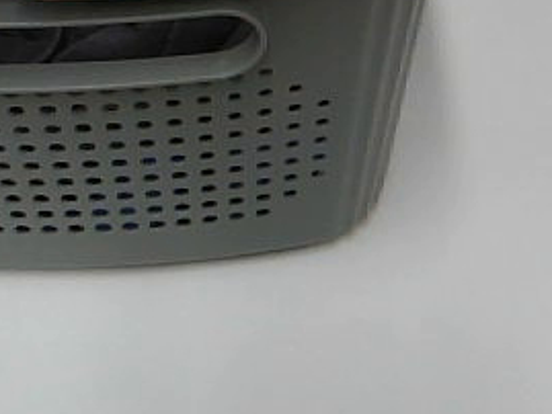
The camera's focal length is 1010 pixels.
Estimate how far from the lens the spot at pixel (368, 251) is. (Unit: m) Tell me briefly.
Somewhere near 0.426 metres.
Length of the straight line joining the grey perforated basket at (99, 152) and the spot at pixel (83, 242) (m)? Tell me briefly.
Around 0.059 metres, point to point.
